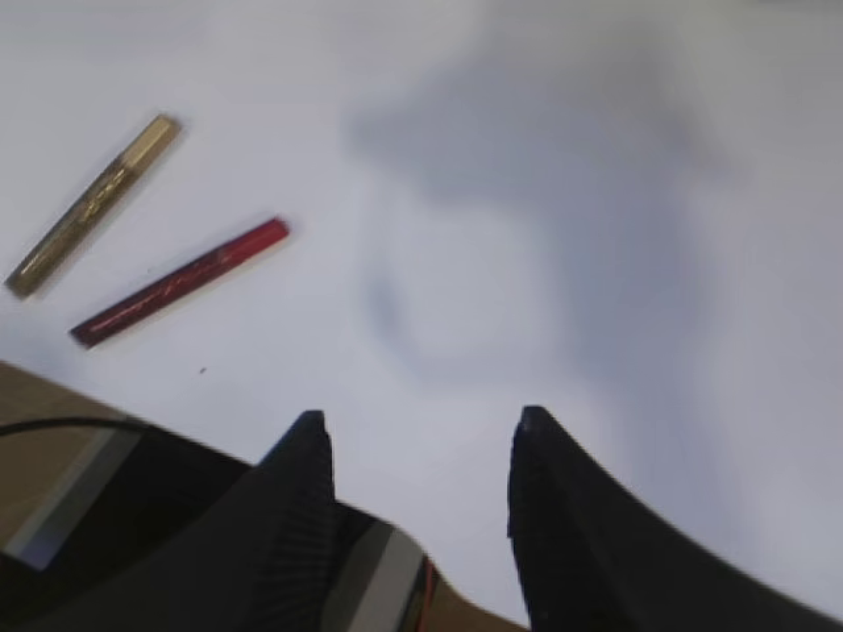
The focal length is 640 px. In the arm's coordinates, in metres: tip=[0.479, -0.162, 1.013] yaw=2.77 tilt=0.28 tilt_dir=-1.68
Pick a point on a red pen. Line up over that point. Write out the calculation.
Red pen: pixel (206, 269)
Going straight down, the gripper lands at: (440, 276)
Offset right in the image ≈ -0.123 m
Offset up in the image ≈ 0.004 m
Image right, in the arm's axes = (cos(yaw), sin(yaw)) = (cos(2.77), sin(2.77)) = (-0.932, 0.363)
Image up, in the arm's axes = (-sin(yaw), cos(yaw)) = (-0.363, -0.932)
Move = offset right · image right + offset up · image up = -0.123 · (-0.932, 0.363) + 0.004 · (-0.363, -0.932) = (0.113, -0.048) m
New position = tip + move = (0.479, -0.162) + (0.113, -0.048) = (0.592, -0.210) m
Distance to move = √(0.113² + (-0.048)²) = 0.123 m
Lined up to begin with (within 0.02 m)? 0.123 ≥ 0.02, so no
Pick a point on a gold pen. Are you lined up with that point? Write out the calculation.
Gold pen: pixel (127, 167)
Going straight down, the gripper lands at: (440, 276)
Offset right in the image ≈ -0.162 m
Offset up in the image ≈ 0.056 m
Image right, in the arm's axes = (cos(yaw), sin(yaw)) = (cos(2.77), sin(2.77)) = (-0.932, 0.363)
Image up, in the arm's axes = (-sin(yaw), cos(yaw)) = (-0.363, -0.932)
Move = offset right · image right + offset up · image up = -0.162 · (-0.932, 0.363) + 0.056 · (-0.363, -0.932) = (0.131, -0.111) m
New position = tip + move = (0.479, -0.162) + (0.131, -0.111) = (0.610, -0.273) m
Distance to move = √(0.131² + (-0.111)²) = 0.172 m
Lined up (within 0.02 m)? 0.172 ≥ 0.02, so no
